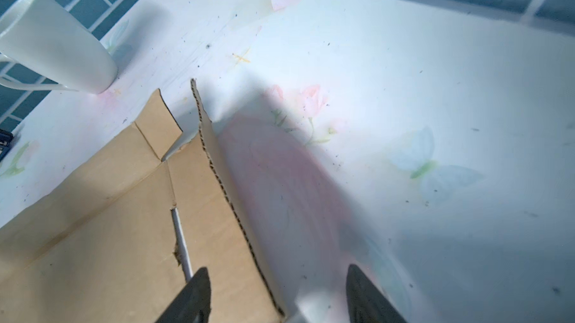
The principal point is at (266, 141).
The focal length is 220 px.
- vector from the fingertips to the white mug, camera axes (x right, y down, z forward), in mm?
= [-262, -173, 146]
